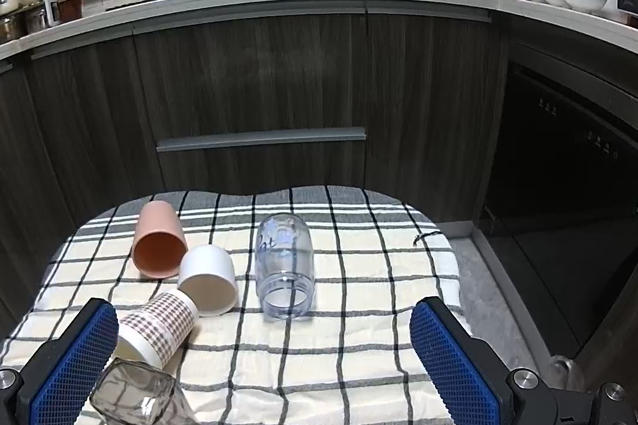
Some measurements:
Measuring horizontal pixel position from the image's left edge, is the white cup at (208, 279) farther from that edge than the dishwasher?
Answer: no
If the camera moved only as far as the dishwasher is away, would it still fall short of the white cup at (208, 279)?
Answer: no
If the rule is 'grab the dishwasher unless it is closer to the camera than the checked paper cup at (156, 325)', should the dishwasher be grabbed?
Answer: yes
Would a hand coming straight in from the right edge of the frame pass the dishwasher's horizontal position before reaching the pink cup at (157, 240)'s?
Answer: yes
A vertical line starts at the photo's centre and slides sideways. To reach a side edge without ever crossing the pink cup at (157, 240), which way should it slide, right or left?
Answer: right
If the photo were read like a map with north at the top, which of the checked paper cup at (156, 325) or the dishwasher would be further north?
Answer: the dishwasher
